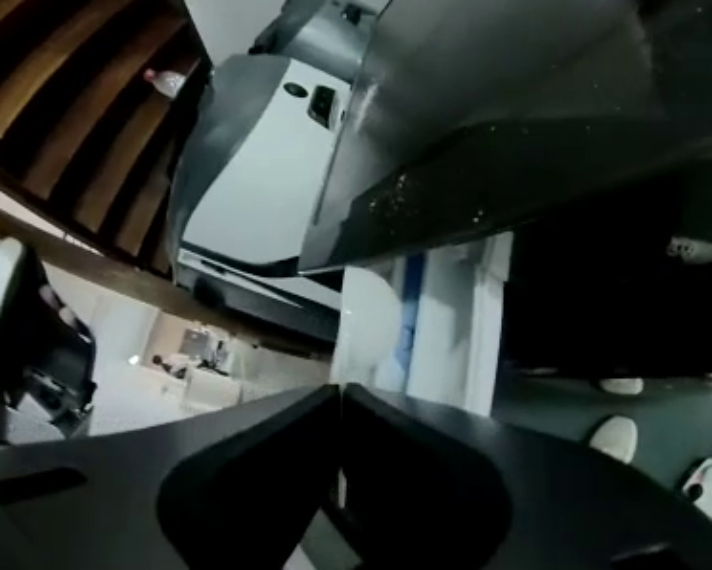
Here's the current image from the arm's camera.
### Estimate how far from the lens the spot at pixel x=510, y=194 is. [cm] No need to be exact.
10 centimeters.

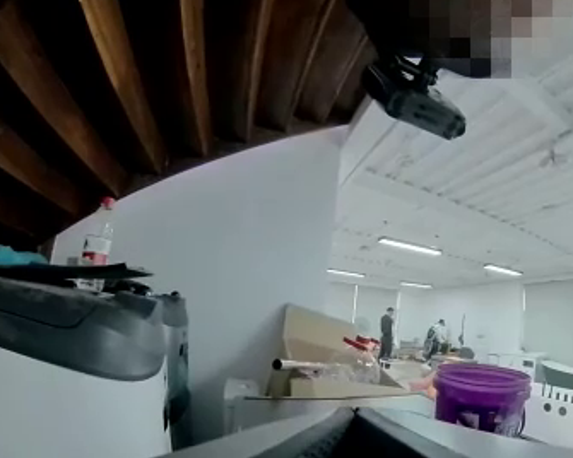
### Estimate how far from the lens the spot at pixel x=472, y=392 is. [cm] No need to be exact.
24 centimeters.

